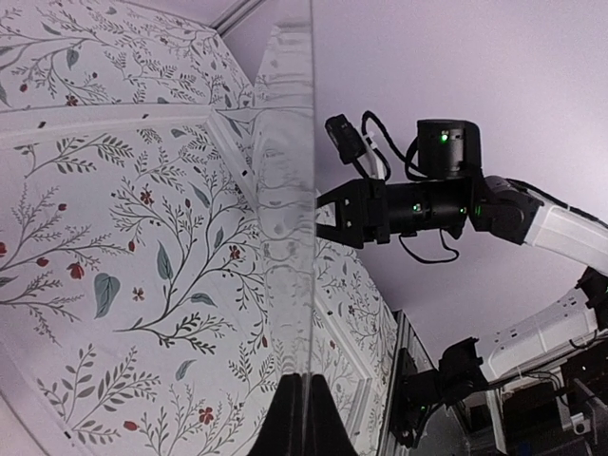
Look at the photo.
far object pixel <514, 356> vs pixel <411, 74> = pixel <411, 74>
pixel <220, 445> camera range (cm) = 20
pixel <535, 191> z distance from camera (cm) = 32
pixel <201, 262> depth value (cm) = 28
